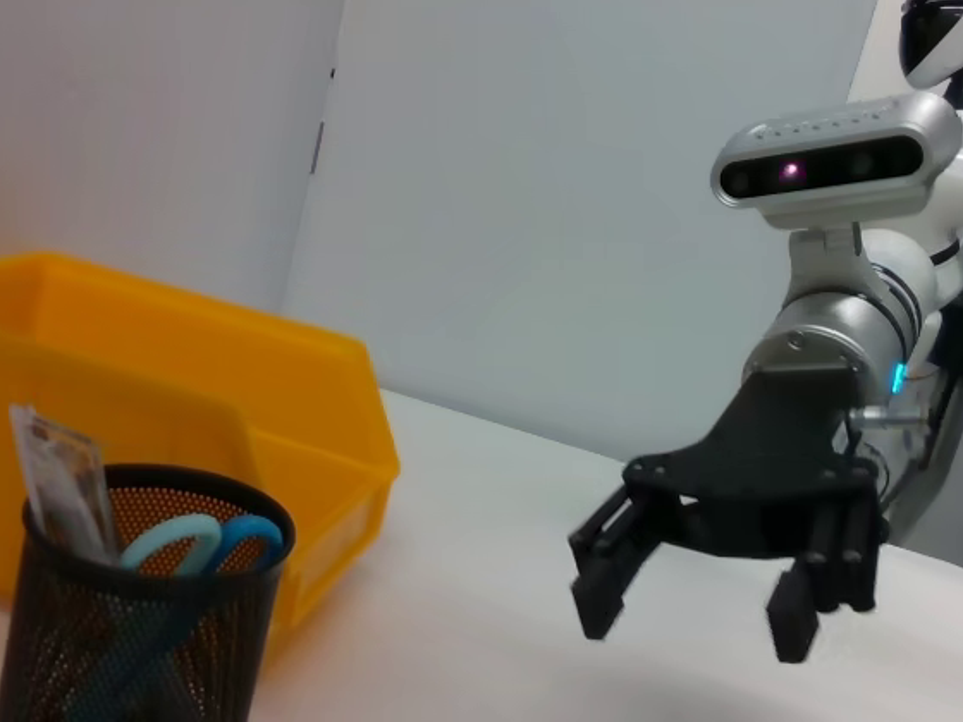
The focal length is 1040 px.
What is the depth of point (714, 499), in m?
0.381
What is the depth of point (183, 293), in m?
0.542
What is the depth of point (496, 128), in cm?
83.3
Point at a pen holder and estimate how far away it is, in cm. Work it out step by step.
Location: (109, 643)
Endpoints: (18, 585), (269, 618)
Span in the image = √((269 - 18)² + (618 - 585)²) = 253 px
Real span ≈ 7.4 cm
Distance from the camera = focal length · real span / span in the image = 1040 · 7.4 / 253 = 30.4 cm
